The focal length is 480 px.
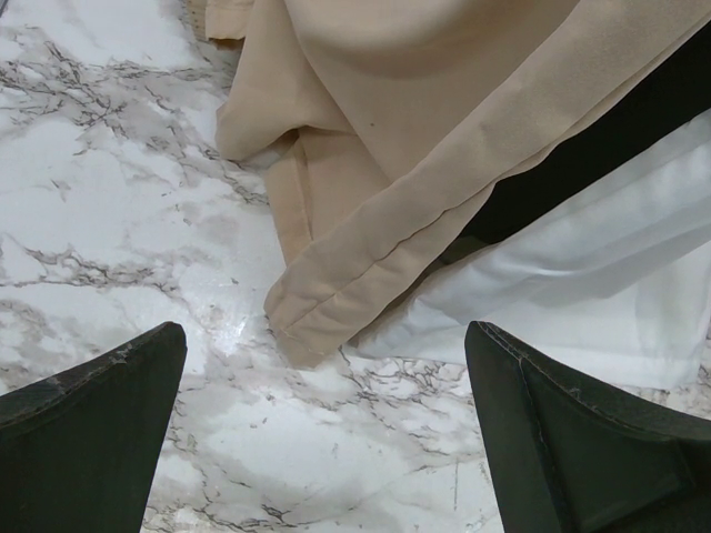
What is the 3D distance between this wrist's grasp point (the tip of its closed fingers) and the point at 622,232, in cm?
10.4

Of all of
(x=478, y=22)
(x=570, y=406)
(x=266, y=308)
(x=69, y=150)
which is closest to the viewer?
(x=570, y=406)

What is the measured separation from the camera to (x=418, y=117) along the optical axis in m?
0.240

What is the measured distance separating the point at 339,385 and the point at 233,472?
85mm

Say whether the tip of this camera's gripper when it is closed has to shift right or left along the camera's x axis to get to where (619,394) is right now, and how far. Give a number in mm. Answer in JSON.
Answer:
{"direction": "right", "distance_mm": 58}

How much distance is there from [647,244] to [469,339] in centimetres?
8.3

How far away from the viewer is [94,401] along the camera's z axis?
93mm

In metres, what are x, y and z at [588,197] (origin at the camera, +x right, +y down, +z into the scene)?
(0.082, -0.025, 0.171)

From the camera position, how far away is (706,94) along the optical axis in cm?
14.9

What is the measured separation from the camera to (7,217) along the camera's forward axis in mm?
319

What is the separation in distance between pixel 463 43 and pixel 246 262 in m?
0.203

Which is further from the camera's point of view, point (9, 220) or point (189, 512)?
point (9, 220)

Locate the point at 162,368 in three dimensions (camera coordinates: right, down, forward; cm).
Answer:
(-5.2, 2.7, 12.9)

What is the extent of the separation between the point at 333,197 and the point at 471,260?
15.0 centimetres

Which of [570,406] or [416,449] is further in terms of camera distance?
[416,449]

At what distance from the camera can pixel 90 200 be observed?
32.9cm

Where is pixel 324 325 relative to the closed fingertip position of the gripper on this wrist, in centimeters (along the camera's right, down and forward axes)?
(-0.8, 1.1, 10.9)

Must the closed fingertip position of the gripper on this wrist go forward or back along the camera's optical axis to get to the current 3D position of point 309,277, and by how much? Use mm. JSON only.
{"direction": "forward", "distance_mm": 90}

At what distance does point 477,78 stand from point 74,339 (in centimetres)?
28.3

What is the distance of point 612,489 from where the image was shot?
0.070 m

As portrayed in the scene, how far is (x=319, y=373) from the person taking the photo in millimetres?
320

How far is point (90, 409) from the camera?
0.092 meters

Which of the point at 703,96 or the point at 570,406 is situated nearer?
the point at 570,406

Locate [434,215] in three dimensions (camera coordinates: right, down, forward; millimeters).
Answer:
(28, -18, 173)

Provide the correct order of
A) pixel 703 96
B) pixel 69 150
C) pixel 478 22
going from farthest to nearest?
pixel 69 150 > pixel 478 22 > pixel 703 96

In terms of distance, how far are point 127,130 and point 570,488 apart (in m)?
0.359

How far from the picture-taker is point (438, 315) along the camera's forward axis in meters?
0.264
